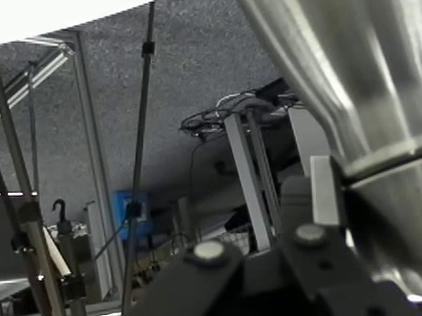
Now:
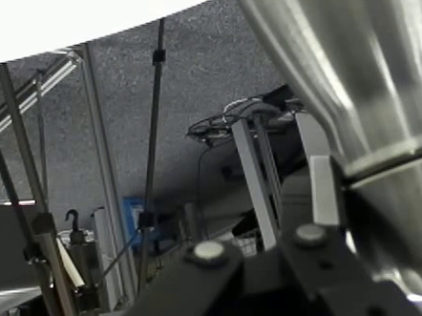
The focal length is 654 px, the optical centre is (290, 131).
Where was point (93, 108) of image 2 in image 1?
[84, 101]
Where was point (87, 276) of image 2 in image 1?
[74, 266]
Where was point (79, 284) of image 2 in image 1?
[65, 272]
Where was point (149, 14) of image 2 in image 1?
[127, 2]
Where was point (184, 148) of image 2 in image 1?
[177, 142]
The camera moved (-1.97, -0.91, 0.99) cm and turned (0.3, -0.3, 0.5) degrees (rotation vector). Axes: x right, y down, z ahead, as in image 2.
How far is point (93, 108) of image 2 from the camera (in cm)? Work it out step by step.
Same point in image 1: (84, 101)
Lens distortion: small
Without the rotation = (84, 101) rotated by (-0.3, 0.3, -0.5) degrees = (88, 106)
Disparity in x = 88 - 93 = -5 px, too small to triangulate
Estimated depth ≈ 201.4 cm
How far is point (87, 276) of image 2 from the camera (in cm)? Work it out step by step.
Same point in image 1: (74, 266)
Lens distortion: small
Without the rotation = (74, 266) rotated by (-0.3, 0.3, -0.5) degrees = (79, 271)
Disparity in x = 79 - 87 = -8 px, too small to triangulate
Estimated depth ≈ 121.6 cm
